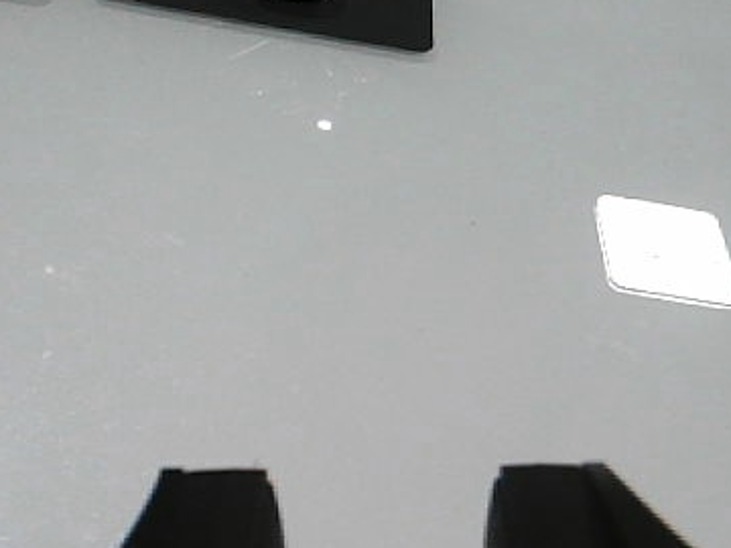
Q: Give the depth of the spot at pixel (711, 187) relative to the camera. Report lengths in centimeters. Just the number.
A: 56.9
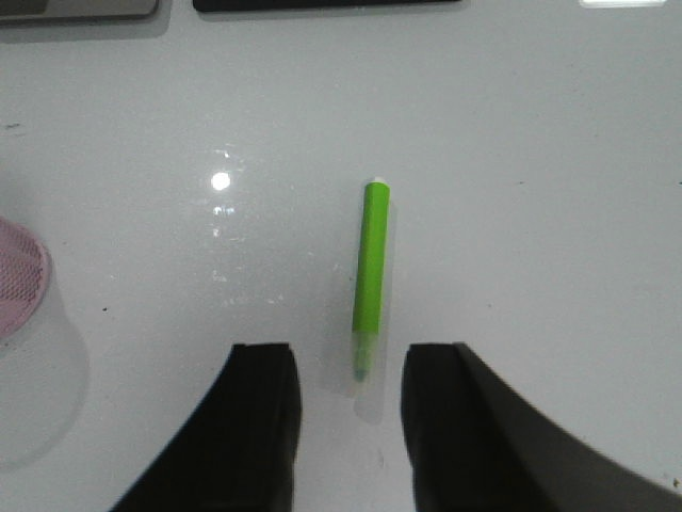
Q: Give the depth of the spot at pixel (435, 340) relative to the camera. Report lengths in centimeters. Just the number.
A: 30.6
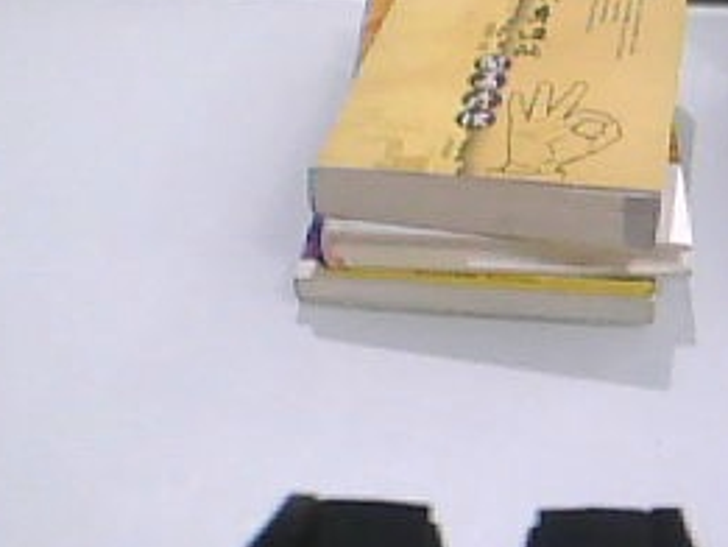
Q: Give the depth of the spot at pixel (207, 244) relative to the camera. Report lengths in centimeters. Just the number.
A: 62.4
